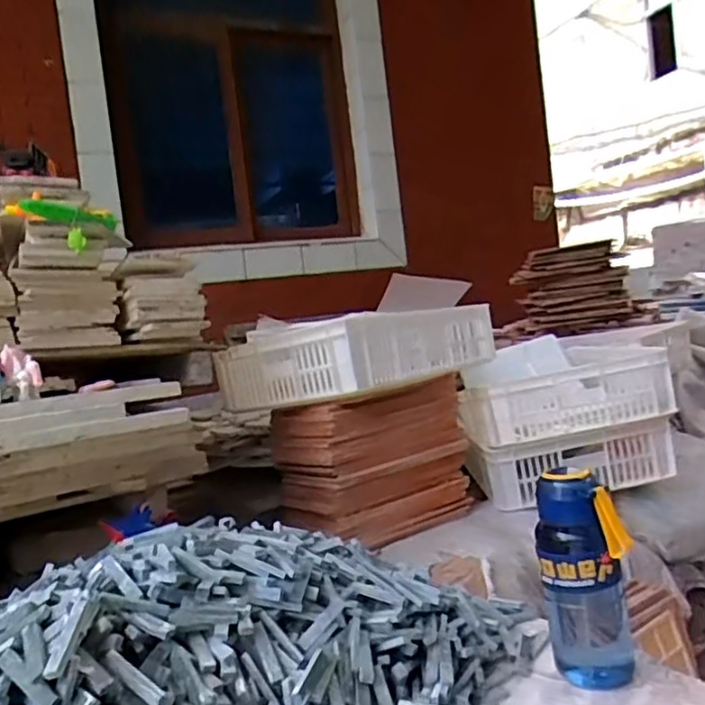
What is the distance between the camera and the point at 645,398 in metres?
1.320

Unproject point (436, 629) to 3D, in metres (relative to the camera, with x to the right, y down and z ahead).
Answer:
(0.088, 0.289, 0.656)

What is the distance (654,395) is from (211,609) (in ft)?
3.475

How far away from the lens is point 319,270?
257.8cm

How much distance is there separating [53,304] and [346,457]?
53.5 centimetres

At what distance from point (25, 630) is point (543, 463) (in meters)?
1.034

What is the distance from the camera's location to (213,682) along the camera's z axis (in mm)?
522

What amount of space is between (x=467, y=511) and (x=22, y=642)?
0.922 meters

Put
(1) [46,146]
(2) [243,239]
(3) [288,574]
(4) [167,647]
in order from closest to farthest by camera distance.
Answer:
(4) [167,647]
(3) [288,574]
(1) [46,146]
(2) [243,239]

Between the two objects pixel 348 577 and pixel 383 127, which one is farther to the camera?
pixel 383 127

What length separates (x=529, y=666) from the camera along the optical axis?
0.689 m

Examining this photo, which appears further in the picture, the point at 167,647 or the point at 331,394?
the point at 331,394

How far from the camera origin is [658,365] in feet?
4.200

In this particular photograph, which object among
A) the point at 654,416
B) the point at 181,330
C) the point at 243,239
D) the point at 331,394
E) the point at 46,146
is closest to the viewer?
the point at 181,330

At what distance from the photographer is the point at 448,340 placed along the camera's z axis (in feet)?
4.505

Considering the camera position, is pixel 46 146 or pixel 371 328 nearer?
pixel 371 328

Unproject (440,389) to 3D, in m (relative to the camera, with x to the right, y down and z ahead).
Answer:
(0.175, 0.075, 1.254)

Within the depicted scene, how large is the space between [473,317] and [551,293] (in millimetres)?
1146

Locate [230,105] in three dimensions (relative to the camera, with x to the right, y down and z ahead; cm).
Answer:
(-46.4, -93.7, 238.7)

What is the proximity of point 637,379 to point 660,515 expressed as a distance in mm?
283

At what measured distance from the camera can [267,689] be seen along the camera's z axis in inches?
21.43

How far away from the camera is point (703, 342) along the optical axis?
8.542ft

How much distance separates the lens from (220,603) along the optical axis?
587mm
